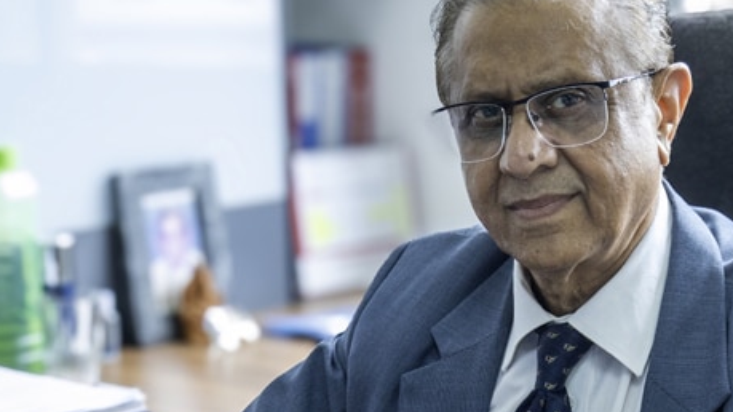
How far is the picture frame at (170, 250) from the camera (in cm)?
259.0
